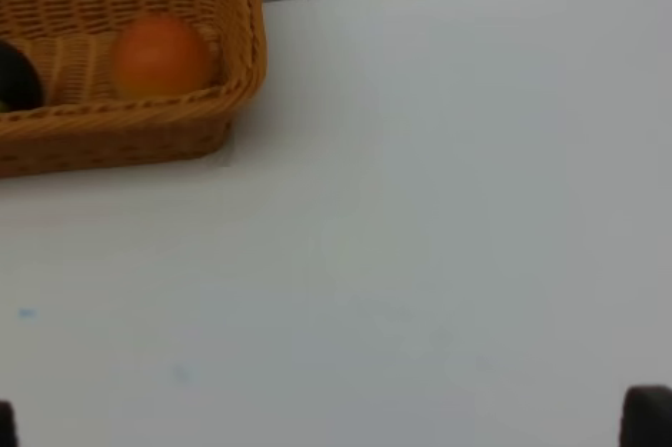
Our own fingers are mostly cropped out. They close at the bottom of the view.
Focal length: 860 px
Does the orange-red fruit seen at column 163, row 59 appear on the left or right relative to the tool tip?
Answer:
left
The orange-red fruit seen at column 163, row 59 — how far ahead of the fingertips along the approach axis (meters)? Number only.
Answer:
0.440
